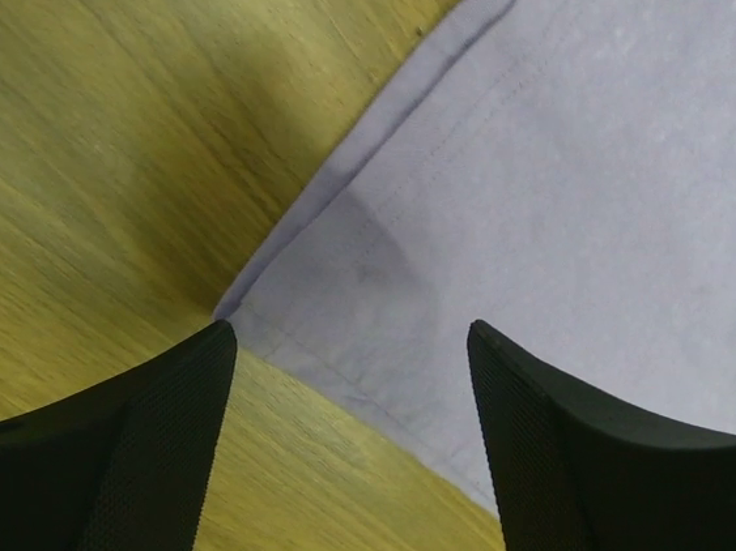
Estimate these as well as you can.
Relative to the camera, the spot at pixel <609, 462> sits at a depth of 6.3 cm.
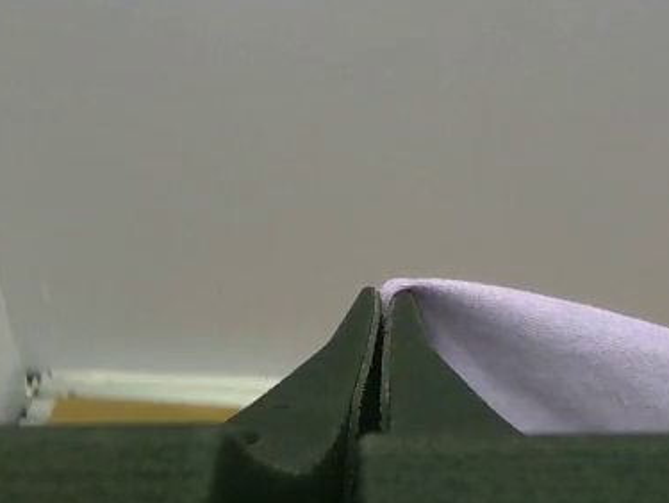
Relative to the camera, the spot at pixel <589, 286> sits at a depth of 71.4 cm.
